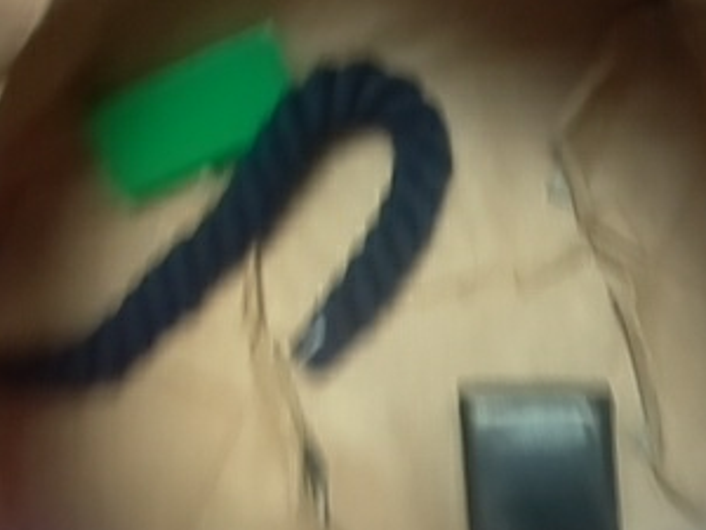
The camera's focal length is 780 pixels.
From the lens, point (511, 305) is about 23 cm away.
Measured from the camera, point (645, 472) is 22 cm away.
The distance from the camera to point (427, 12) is 24 cm.
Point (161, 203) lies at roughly 24 cm from the camera.
